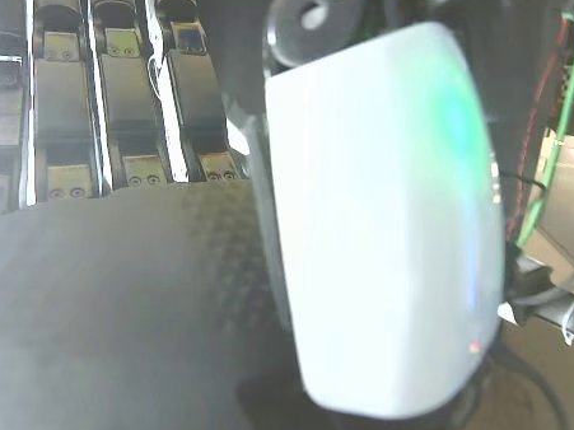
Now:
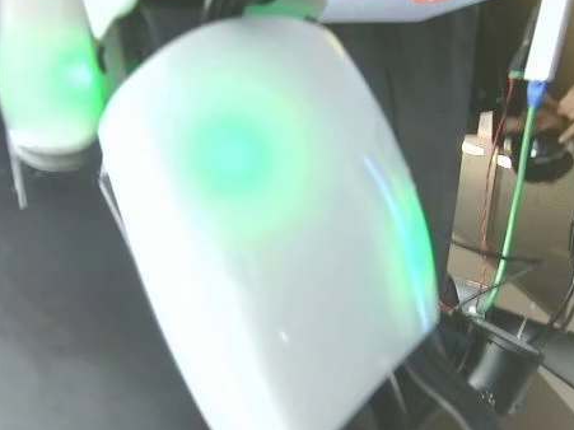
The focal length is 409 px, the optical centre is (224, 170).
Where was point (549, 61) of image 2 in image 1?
out of view
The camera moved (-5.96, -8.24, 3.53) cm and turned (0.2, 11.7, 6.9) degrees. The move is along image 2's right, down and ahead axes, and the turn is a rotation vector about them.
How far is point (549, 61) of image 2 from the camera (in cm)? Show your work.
In image 1: out of view, so can't triangulate
Depth ~ 36.2 cm
